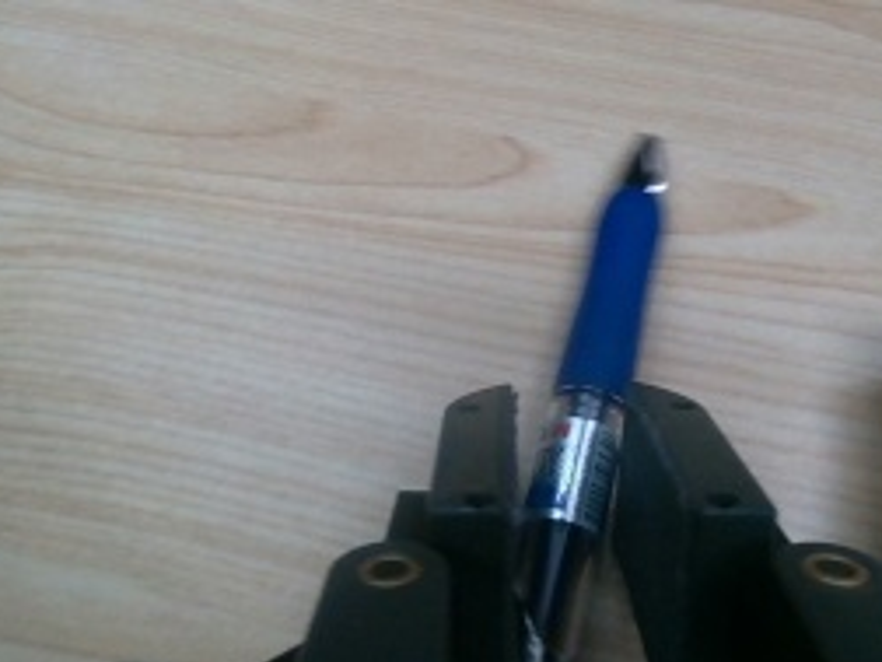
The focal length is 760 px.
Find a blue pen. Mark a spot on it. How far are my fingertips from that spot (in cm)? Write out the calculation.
Where the fingertips would meet: at (552, 464), depth ~ 11.2 cm
Blue pen: at (568, 499), depth ~ 9.1 cm
Ahead = object depth - fingertip depth = 9.1 - 11.2 = -2.1 cm
Right of the fingertips ~ 0.0 cm
Down from the fingertips ~ 0.3 cm
Distance = sqrt(ahead**2 + right**2 + down**2) = sqrt((-2.1)**2 + 0.0**2 + 0.3**2) = 2.1 cm
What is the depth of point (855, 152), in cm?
14.1
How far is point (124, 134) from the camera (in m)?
0.147
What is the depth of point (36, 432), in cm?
12.0
